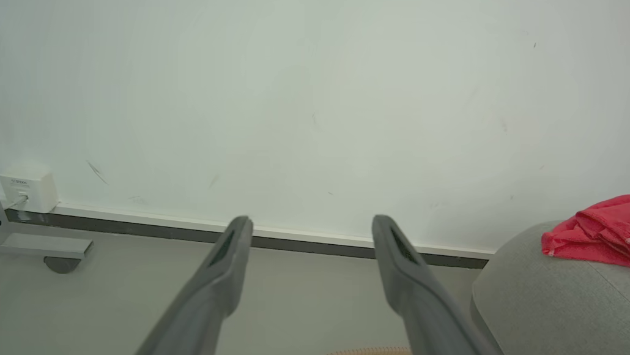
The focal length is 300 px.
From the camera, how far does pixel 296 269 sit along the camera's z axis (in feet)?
2.551

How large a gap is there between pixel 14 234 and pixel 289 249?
2.050 feet

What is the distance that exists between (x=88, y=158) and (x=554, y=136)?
1.094 metres

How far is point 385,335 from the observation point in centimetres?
65.2

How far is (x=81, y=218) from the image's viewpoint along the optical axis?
0.708m

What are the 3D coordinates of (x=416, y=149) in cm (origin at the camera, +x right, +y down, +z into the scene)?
(24.0, -6.5, 71.8)

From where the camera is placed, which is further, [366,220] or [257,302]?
[366,220]

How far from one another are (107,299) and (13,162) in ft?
1.285

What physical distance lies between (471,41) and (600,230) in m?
0.410

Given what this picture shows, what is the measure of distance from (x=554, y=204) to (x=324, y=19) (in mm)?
795

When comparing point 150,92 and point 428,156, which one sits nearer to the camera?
point 150,92

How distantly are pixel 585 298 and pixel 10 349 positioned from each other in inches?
37.71

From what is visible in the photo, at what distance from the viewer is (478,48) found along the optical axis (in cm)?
62.1

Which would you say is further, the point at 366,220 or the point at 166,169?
the point at 366,220

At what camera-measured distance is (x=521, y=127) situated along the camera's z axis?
71.1 centimetres

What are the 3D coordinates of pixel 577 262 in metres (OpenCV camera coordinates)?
(0.430, 0.139, 0.479)

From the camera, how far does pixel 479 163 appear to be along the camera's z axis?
0.750 metres

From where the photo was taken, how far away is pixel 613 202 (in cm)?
52.8

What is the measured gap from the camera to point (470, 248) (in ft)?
2.932

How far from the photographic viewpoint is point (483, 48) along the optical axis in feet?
2.041

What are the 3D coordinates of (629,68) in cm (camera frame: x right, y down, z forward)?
(69.5, -24.2, 66.2)
